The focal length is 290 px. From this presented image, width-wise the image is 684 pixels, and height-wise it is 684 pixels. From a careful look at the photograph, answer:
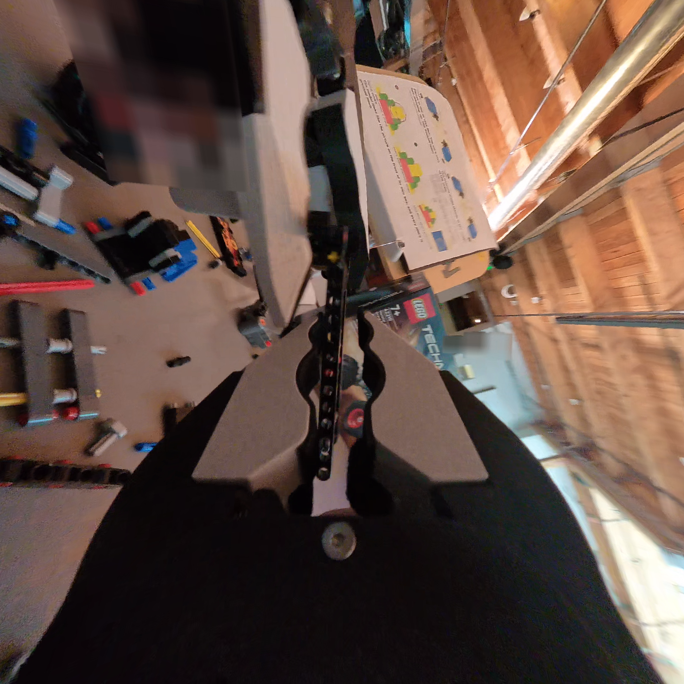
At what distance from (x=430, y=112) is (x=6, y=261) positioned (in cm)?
55.4

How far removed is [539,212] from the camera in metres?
3.527

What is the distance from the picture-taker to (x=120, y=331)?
0.169 m

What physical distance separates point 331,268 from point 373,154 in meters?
0.341

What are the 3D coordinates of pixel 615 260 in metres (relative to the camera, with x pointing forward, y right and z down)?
(3.457, 3.289, -0.985)

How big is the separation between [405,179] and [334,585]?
0.467 metres

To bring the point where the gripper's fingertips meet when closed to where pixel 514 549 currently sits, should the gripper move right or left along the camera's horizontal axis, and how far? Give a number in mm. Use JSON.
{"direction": "right", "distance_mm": 31}

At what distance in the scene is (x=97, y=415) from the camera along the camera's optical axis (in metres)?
0.138

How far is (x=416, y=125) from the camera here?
17.22 inches

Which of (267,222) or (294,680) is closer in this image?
(294,680)

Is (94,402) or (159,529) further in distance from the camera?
(94,402)

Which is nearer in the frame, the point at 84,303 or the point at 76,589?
the point at 76,589

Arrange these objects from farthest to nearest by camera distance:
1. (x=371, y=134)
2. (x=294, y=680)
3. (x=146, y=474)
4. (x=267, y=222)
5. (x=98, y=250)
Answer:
(x=371, y=134)
(x=98, y=250)
(x=267, y=222)
(x=146, y=474)
(x=294, y=680)

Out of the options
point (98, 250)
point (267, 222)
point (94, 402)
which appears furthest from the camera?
point (98, 250)

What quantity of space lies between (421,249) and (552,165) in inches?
142.86

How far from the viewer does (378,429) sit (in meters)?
0.074

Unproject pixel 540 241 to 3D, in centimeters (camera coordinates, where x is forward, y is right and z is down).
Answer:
(471.2, 325.5, -164.7)

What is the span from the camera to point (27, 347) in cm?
12.1

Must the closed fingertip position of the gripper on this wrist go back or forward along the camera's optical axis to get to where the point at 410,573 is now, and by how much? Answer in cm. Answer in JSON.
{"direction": "back", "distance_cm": 10.7}

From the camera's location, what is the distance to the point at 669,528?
373.5cm

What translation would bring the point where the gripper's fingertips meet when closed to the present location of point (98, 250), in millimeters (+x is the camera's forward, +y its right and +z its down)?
(20, -147, -40)

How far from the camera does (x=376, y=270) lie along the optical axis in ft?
1.501

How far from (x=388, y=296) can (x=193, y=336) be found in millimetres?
215

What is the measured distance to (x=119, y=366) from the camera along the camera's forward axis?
0.162 meters

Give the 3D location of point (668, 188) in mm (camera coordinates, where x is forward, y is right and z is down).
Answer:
(2576, 2930, -1373)

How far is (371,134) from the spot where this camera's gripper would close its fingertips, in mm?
359

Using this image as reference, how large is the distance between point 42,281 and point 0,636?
0.458 feet
